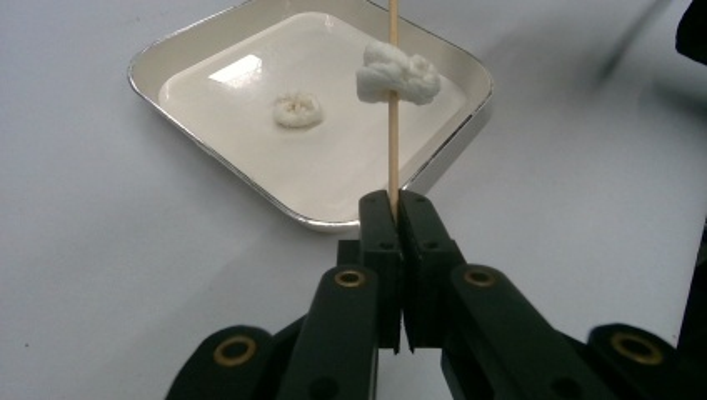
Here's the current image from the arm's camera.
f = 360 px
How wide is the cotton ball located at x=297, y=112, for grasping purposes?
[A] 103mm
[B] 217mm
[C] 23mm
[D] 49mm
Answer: [C]
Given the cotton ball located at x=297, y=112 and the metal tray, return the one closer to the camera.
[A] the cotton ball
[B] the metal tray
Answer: [A]
